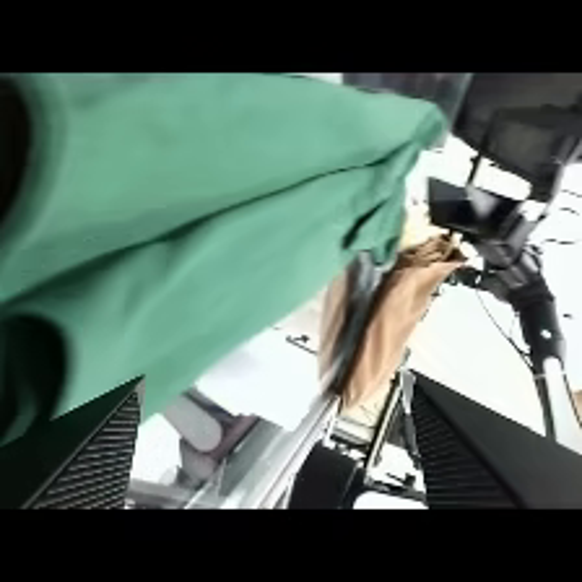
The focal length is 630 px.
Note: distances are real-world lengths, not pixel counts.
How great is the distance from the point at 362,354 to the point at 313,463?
0.22m

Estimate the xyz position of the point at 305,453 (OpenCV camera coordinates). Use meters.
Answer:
(0.048, 0.212, 0.865)

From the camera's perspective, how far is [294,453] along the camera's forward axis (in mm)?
855

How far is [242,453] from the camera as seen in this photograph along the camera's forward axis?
62.7 centimetres

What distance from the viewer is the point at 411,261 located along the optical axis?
94.8cm

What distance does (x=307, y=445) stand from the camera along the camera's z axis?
87.4 cm

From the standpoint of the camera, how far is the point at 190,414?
44.0cm

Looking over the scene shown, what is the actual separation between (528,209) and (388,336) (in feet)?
1.02

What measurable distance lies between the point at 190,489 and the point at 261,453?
0.664 feet

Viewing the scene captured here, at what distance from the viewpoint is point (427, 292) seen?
103.5 cm

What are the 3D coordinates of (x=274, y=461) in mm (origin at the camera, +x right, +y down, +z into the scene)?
(4, 196, 762)

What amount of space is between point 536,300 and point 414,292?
8.07 inches

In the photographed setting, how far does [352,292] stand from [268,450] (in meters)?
0.25

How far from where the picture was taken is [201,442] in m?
0.49

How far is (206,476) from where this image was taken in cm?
52.9

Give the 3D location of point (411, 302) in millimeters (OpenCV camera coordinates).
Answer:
(228, 3, 1011)

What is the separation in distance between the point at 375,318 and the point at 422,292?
0.11 meters

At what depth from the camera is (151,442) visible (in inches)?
15.43
